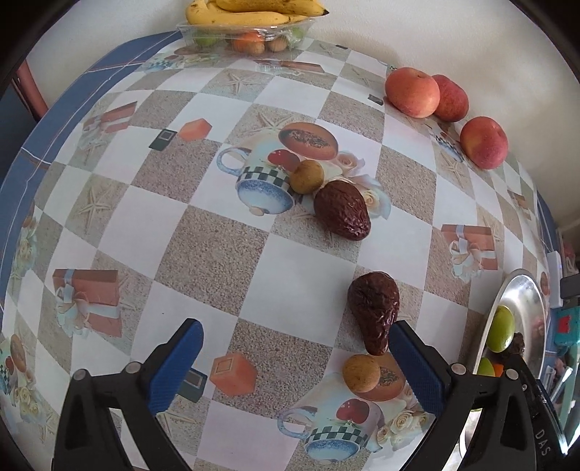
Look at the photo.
the spot at (393, 422) depth from viewpoint: 125 mm
farther from lens, the spot at (407, 265) or the spot at (292, 87): the spot at (292, 87)
camera depth of the spot at (416, 111): 192 mm
the spot at (301, 275) depth estimate: 146 mm
the spot at (349, 103) range from camera: 192 mm
depth to the spot at (375, 141): 180 mm
